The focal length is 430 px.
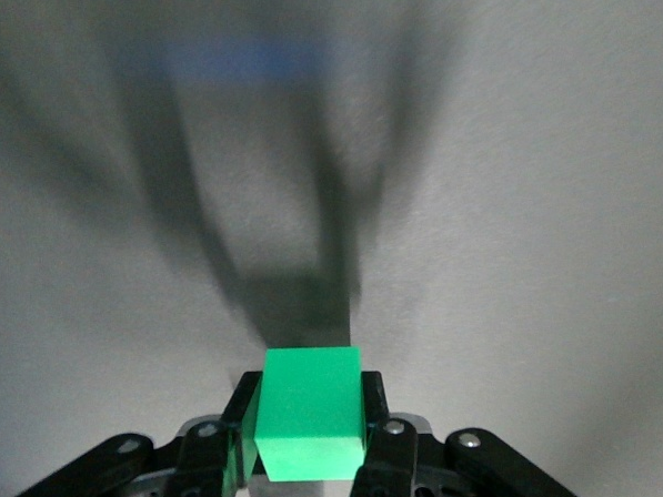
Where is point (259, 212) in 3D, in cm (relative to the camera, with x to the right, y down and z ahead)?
(-2.3, -1.2, 14.1)

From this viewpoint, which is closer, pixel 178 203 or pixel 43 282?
pixel 178 203

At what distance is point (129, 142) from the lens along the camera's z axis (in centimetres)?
12.4

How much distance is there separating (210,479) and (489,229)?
11.2 cm

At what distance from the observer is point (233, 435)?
0.123m

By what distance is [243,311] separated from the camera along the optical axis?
17.0 centimetres

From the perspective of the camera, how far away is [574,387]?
210 millimetres

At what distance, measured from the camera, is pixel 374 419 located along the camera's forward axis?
0.125 meters

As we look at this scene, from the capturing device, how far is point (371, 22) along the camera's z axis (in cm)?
10.5

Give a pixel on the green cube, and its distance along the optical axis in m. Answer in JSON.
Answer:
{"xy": [311, 413], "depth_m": 0.135}

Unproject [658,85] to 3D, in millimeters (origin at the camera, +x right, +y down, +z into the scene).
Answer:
(90, -45, 116)

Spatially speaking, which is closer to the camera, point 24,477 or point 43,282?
point 43,282

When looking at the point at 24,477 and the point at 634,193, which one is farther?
the point at 24,477

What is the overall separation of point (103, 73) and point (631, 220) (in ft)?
0.556

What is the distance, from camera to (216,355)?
0.614 feet

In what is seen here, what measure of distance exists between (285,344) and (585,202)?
0.125 m

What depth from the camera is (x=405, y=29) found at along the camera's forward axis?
107mm

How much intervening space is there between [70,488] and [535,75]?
15.1 cm
